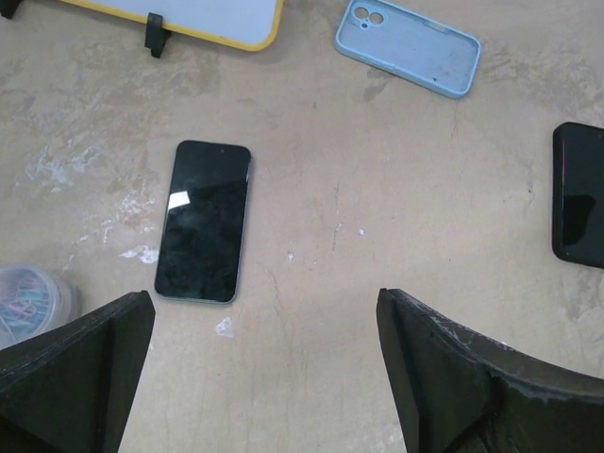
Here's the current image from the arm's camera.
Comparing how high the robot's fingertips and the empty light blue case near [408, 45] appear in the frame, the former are lower.
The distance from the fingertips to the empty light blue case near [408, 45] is 39 centimetres.
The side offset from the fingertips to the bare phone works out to 7 centimetres to the left.
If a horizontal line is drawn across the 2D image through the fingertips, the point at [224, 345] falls below it.
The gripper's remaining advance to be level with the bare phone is 17 centimetres.
